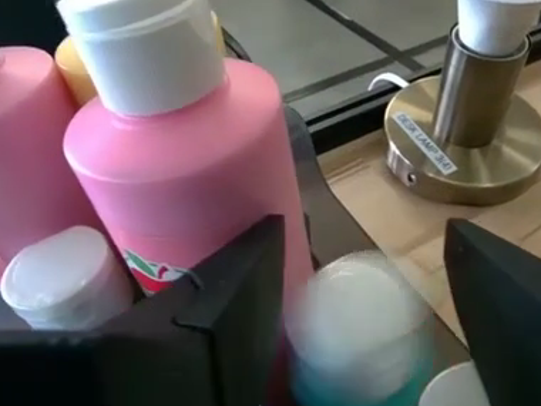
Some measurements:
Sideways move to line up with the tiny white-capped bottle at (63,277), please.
left 7.1 centimetres
